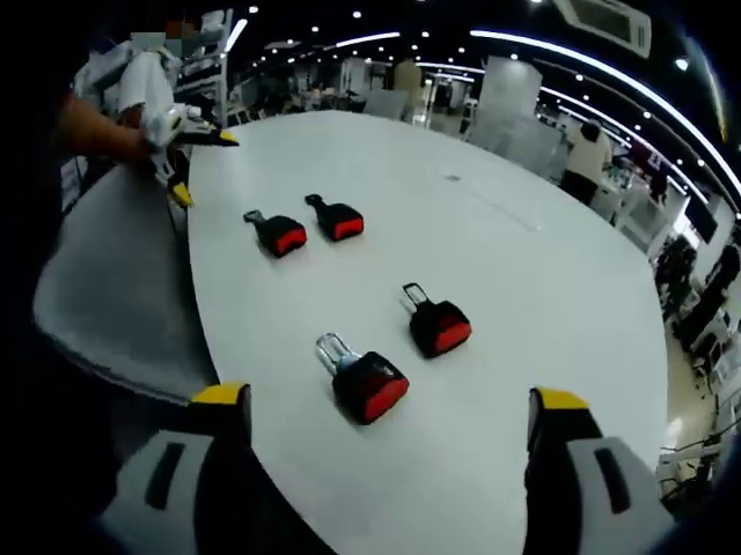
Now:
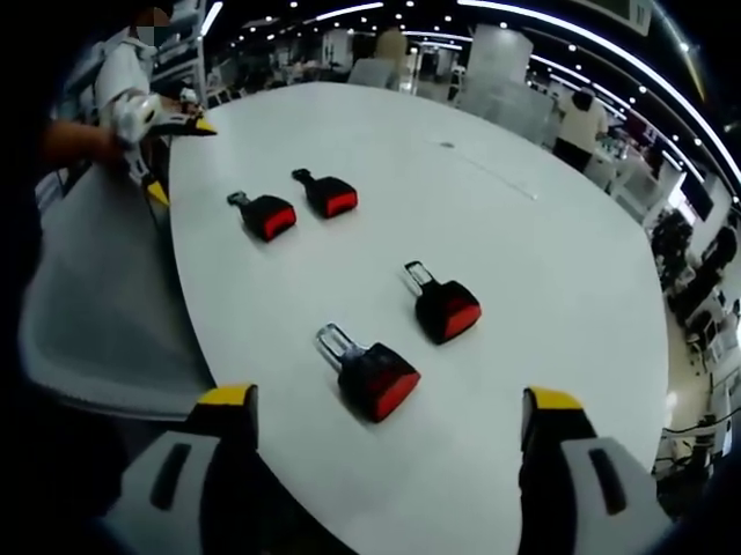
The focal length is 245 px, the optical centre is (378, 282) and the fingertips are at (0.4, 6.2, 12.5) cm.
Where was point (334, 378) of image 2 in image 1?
[329, 382]
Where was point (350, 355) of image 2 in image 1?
[345, 361]
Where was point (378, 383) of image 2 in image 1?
[368, 387]
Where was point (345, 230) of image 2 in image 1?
[351, 253]
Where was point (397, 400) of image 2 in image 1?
[387, 404]
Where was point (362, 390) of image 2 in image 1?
[354, 393]
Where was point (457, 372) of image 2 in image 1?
[449, 384]
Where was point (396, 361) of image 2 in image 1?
[387, 368]
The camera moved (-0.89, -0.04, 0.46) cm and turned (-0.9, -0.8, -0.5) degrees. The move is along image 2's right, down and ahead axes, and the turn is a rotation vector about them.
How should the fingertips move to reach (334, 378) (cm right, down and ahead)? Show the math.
Match in image 1: (329, 382)
Lens distortion: small
With the camera's turn undone = (329, 382) rotated by (0.9, 0.8, 0.5) degrees = (332, 377)
Parallax in x = 332 − 334 = -2 px, too small to triangulate
Depth ≈ 18.5 cm
Right of the camera ≈ -3.6 cm
Down from the camera ≈ 7.8 cm
Offset = (right, down, depth) − fingertips = (-3.6, 7.8, 18.5) − (0.4, 6.2, 12.5) = (-4.0, 1.6, 6.0) cm
Would the fingertips close on that exact spot? no
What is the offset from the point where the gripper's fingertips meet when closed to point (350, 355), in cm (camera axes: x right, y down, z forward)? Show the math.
Match in image 1: (345, 361)
Lens distortion: small
With the camera's turn undone = (345, 361) rotated by (0.9, 0.8, 0.5) degrees = (348, 356)
Parallax in x = 348 − 350 = -2 px, too small to triangulate
Depth ≈ 18.6 cm
Right of the camera ≈ -2.3 cm
Down from the camera ≈ 5.8 cm
Offset = (right, down, depth) − fingertips = (-2.3, 5.8, 18.6) − (0.4, 6.2, 12.5) = (-2.7, -0.4, 6.1) cm
Would the fingertips close on that exact spot? no
